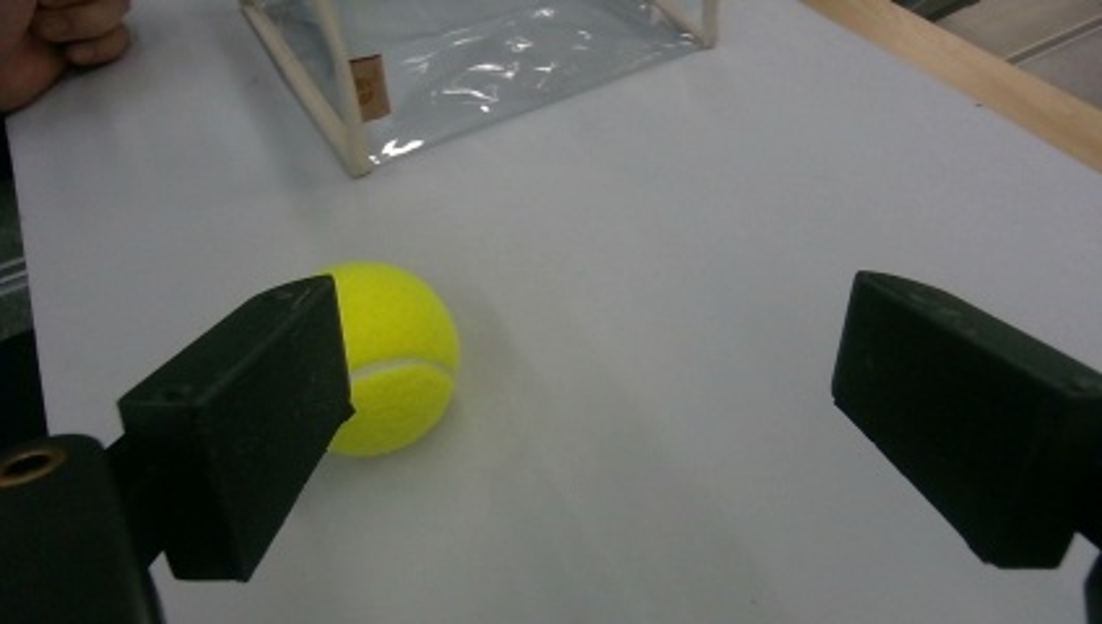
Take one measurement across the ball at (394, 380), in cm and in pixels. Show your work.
Real size ≈ 6.2 cm
Edges: (391, 265), (396, 449)
Apparent size = √((396 − 391)² + (449 − 265)²) = 184 px
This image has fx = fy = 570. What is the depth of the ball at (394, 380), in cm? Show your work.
Distance from the camera = focal length × real size ÷ apparent size = 570 × 6.2 ÷ 184 = 19.2 cm
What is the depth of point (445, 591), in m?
0.186
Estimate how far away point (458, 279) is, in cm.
26.1
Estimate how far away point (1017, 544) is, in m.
0.069
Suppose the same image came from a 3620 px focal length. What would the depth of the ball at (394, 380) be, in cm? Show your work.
Distance from the camera = focal length × real size ÷ apparent size = 3620 × 6.2 ÷ 184 = 122.0 cm
